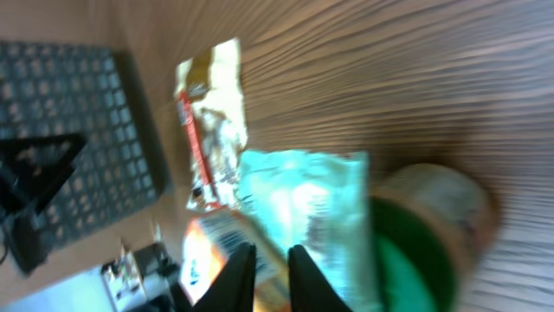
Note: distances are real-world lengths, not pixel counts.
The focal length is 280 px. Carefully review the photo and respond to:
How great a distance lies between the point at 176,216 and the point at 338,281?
2.134 ft

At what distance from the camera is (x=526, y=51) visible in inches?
4.87

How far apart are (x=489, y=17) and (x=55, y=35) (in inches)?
42.14

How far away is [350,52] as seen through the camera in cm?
19.2

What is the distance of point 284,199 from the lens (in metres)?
0.126

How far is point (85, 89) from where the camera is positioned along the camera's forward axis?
52.6 cm

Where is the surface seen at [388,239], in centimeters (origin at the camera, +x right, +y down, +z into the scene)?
(4.5, 3.3, 11.0)

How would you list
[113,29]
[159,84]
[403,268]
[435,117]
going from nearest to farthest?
1. [403,268]
2. [435,117]
3. [159,84]
4. [113,29]

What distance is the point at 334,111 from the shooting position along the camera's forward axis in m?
0.217

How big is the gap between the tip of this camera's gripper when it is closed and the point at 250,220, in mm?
56

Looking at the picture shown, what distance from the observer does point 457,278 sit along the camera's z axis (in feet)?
0.367

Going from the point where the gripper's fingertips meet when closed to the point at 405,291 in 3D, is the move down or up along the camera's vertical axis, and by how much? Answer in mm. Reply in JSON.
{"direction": "down", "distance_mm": 18}

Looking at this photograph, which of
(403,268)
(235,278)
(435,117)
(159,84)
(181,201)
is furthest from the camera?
(181,201)

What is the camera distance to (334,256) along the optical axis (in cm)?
10.7

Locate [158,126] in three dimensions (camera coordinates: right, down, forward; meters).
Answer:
(-0.243, -0.060, 0.587)

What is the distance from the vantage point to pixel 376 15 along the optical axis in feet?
0.560

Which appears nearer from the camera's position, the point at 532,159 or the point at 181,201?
the point at 532,159

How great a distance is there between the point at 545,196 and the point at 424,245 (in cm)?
7.5

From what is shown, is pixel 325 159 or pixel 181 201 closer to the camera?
pixel 325 159

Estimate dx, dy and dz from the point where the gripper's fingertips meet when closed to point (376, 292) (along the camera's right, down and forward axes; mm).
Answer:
(41, 21, 18)

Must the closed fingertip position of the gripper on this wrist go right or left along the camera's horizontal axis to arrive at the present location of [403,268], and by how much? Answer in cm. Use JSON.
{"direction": "right", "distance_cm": 4.9}

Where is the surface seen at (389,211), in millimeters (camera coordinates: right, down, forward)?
(50, 25, 122)

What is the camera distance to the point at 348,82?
0.200 m

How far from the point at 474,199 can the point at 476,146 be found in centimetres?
3.0

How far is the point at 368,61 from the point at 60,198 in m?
0.547

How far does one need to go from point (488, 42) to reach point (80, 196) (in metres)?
0.603
